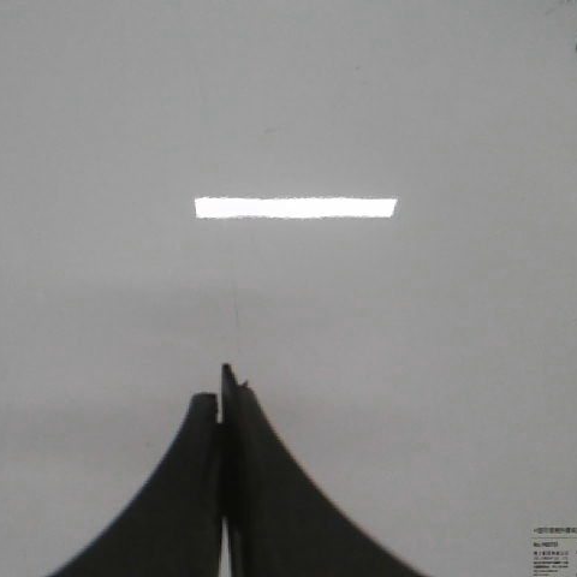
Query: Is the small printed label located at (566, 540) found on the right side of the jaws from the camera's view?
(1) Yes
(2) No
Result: (1) Yes
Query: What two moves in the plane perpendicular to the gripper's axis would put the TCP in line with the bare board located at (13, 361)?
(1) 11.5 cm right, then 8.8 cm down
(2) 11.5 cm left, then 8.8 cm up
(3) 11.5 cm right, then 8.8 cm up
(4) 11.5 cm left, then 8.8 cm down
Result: (4) 11.5 cm left, then 8.8 cm down
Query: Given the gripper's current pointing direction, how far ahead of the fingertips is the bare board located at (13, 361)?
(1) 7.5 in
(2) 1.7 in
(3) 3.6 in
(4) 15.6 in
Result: (1) 7.5 in
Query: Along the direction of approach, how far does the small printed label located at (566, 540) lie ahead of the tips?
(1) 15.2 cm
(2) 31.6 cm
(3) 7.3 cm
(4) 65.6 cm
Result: (1) 15.2 cm
